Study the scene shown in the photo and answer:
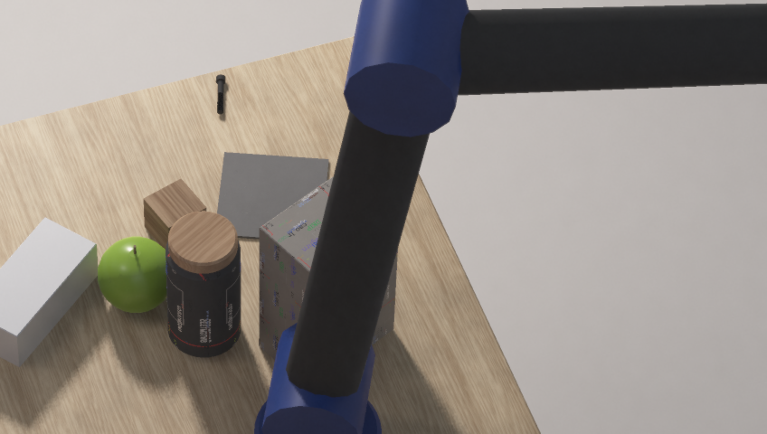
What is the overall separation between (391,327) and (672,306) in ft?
2.80

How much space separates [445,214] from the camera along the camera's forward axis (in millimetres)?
4095

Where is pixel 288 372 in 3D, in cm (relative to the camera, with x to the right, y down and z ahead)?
(-8.1, 13.2, 304.4)

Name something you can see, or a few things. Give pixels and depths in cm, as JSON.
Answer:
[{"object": "box", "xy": [42, 286], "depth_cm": 319.8}, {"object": "tile", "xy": [264, 187], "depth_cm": 333.2}]

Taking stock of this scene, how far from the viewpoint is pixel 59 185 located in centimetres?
333.0

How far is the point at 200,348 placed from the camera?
3.19 meters

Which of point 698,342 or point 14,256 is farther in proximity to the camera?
point 698,342

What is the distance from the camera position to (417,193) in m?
3.34

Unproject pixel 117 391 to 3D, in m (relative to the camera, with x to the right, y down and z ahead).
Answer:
(-0.237, 0.156, 3.186)

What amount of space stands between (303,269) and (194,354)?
189mm

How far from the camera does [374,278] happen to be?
2901mm

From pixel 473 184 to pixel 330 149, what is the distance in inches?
30.43

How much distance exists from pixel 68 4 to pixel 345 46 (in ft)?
2.96

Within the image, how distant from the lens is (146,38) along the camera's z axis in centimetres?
424.7

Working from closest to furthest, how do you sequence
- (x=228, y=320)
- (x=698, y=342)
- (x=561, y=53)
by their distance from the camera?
(x=561, y=53), (x=228, y=320), (x=698, y=342)

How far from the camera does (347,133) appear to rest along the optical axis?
278.6cm

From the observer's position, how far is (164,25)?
4261 millimetres

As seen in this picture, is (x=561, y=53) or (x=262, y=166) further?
(x=262, y=166)
